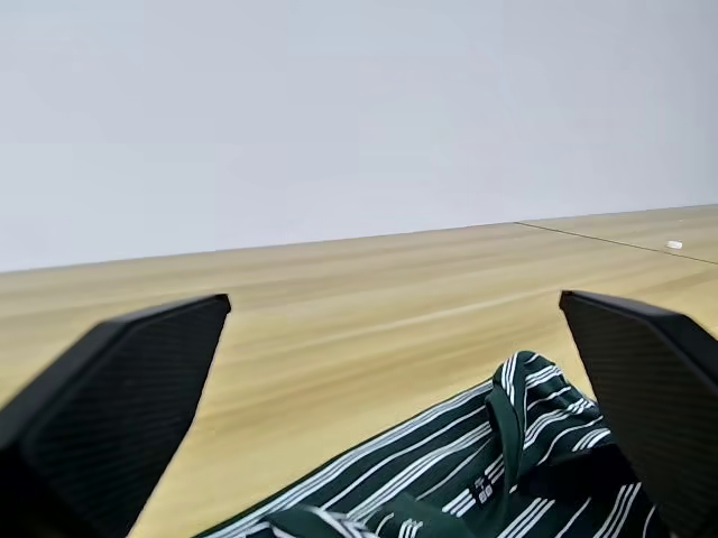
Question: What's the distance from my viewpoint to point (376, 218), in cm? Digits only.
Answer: 68.8

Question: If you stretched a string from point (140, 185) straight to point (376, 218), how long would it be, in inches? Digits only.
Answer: 15.9

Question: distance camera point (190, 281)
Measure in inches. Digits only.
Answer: 19.1

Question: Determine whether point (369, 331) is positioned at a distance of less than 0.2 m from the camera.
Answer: No

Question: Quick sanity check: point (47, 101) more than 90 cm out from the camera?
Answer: No

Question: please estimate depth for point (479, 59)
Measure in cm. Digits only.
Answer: 63.2

